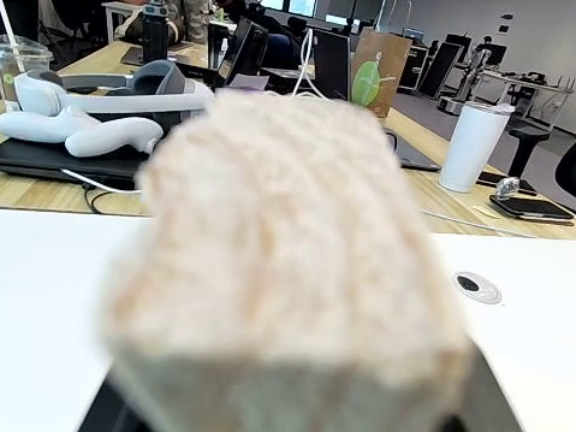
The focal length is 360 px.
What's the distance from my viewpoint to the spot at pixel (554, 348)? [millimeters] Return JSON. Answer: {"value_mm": 353}
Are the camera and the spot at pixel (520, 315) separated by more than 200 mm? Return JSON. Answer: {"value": true}
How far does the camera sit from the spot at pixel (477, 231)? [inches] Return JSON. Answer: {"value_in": 22.8}
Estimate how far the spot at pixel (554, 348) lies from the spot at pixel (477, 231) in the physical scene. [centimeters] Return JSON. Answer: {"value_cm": 25.5}
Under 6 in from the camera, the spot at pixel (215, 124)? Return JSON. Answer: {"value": true}
